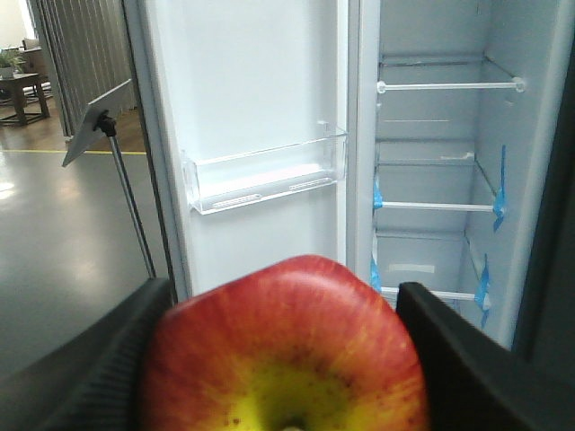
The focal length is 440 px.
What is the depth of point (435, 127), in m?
1.348
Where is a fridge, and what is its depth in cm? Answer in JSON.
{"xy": [372, 135], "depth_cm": 92.9}
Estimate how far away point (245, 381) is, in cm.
8.6
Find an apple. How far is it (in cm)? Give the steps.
Pixel: (294, 346)
Edge pixels: (150, 343), (411, 343)
Size in the image = 411 - 150 = 261 px
Physical size ~ 5.4 cm
Distance = focal length * physical size / size in the image = 440 * 5.4 / 261 = 9.1 cm
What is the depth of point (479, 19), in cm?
120.9
